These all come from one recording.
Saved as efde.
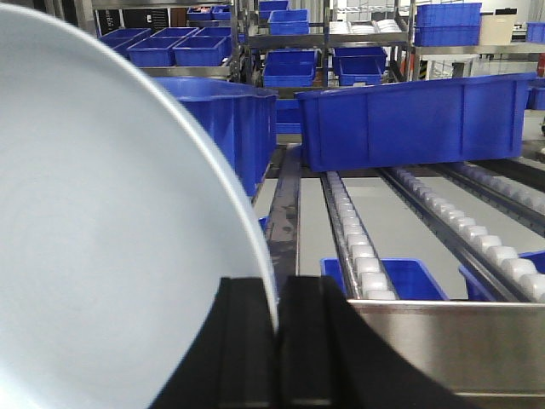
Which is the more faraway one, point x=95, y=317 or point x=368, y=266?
Point x=368, y=266 is deeper.

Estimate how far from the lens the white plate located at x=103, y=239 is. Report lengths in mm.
The depth is 139 mm.

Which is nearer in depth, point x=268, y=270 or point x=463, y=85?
Point x=268, y=270 is the nearer one.

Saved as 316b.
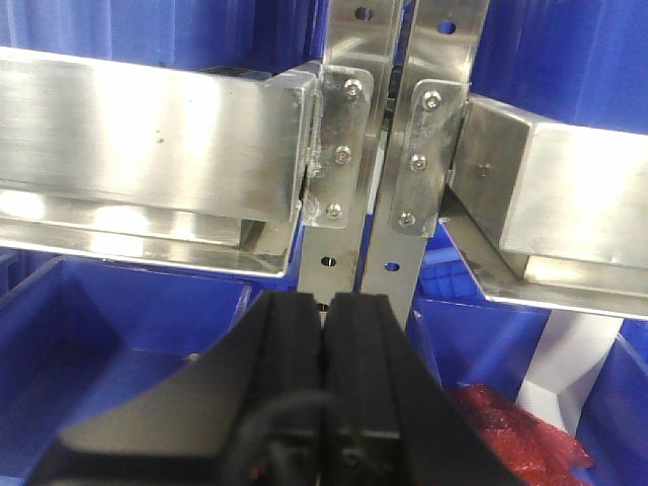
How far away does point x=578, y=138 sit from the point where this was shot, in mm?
It's roughly 238 mm from the lens.

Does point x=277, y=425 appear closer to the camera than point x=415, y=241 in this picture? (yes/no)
Yes

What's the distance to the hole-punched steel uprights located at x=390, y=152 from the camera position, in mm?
Its depth is about 386 mm.

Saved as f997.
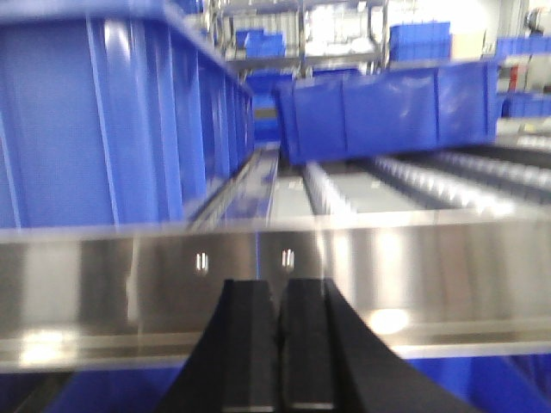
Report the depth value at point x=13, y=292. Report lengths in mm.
That's 262 mm.

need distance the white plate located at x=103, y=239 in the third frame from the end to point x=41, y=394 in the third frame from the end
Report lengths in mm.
69 mm

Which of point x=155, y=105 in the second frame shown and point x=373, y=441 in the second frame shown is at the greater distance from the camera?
The farther one is point x=155, y=105 in the second frame shown.

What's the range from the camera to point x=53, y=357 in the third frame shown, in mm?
Point x=53, y=357 in the third frame shown sits about 262 mm away.

